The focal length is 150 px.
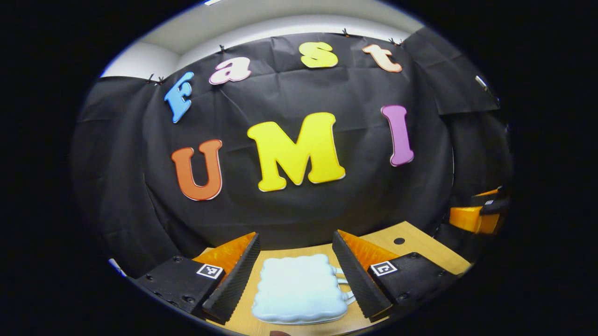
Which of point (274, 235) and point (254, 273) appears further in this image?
point (274, 235)

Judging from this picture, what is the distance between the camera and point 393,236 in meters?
0.486

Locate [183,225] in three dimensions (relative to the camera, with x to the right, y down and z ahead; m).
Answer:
(-0.597, 0.329, 0.549)

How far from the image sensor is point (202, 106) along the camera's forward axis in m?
0.508

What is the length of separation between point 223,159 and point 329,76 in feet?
1.887

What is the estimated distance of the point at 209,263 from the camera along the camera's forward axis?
0.066 m

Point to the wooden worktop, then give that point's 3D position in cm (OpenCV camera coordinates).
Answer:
(411, 242), at (45.9, 33.7, 39.6)

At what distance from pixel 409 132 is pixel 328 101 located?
15.29 inches

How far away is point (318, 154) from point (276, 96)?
29.8 cm

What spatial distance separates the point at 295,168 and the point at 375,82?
1.835ft

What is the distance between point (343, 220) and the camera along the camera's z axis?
0.546 meters

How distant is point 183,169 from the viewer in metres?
0.531

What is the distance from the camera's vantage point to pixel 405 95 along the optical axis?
47.3 centimetres

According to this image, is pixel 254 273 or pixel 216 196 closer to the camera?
pixel 254 273

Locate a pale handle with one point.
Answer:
(343, 287)

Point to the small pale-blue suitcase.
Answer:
(299, 289)

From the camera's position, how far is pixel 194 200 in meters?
0.539

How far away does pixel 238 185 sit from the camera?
0.529m

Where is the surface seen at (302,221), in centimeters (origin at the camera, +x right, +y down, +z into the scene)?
(1.5, 22.8, 53.8)
